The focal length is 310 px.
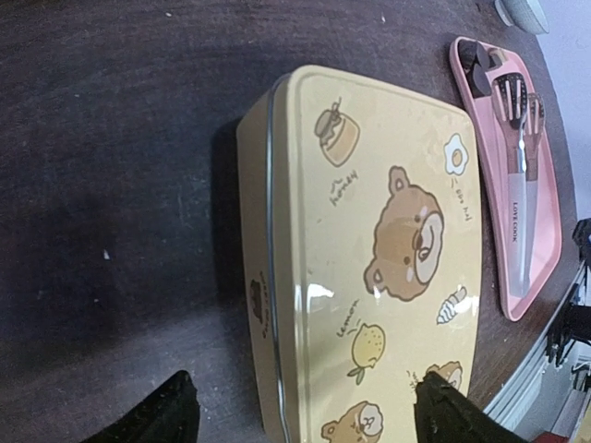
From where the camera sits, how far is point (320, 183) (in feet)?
0.34

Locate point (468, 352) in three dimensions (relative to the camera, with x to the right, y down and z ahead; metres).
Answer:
(0.096, 0.071, 0.155)

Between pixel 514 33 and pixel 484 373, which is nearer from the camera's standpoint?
pixel 484 373

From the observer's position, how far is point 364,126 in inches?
4.48

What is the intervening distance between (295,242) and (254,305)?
0.176ft

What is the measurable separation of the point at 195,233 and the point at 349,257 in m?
0.07

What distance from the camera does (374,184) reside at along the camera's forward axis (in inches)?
4.62

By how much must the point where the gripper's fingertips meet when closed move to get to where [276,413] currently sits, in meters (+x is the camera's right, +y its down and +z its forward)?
(-0.013, 0.029, 0.030)

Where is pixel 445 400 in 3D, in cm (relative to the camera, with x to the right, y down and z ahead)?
(3.9, 4.7, 7.1)

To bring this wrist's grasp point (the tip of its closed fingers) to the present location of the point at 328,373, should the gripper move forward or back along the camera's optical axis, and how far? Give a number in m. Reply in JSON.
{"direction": "forward", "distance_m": 0.019}

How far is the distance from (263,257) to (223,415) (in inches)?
3.86

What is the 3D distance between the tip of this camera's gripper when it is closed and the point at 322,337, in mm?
22

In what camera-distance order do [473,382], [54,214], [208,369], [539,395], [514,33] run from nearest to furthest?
[54,214]
[208,369]
[473,382]
[514,33]
[539,395]

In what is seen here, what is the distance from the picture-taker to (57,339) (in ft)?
0.35

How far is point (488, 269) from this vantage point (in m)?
0.27

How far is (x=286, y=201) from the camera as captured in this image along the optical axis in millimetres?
101

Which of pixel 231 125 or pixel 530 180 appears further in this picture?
pixel 530 180

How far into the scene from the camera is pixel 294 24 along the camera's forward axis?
0.17m

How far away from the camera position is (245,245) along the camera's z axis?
0.474 feet

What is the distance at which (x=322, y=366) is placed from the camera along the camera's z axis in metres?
0.11

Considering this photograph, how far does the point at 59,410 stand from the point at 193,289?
0.326 ft

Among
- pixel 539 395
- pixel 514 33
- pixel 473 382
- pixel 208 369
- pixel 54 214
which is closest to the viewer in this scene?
pixel 54 214

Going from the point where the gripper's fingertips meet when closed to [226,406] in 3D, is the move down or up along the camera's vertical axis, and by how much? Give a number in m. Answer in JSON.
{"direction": "down", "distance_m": 0.042}

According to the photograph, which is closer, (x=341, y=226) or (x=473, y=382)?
(x=341, y=226)

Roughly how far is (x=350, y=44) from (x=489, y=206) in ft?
0.64

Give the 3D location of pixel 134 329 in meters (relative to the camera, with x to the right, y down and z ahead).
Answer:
(-0.080, 0.046, 0.127)

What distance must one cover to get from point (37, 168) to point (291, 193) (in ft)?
0.39
